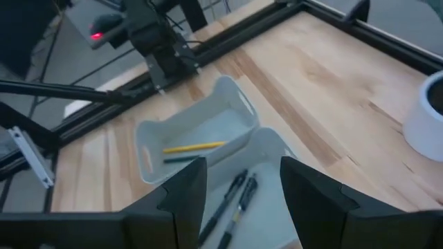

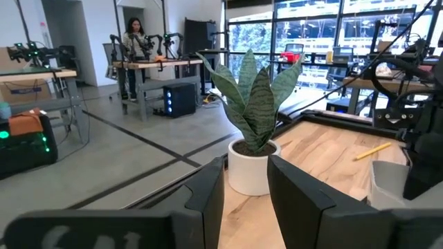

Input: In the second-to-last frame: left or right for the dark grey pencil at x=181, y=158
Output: left
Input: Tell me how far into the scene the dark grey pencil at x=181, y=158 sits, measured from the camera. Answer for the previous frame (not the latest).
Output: 16.6 inches
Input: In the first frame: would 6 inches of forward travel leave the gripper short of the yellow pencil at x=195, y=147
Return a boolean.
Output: true
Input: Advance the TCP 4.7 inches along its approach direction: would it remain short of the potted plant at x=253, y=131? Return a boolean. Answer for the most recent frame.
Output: true
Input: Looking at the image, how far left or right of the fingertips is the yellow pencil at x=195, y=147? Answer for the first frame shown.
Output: left 2.4 inches
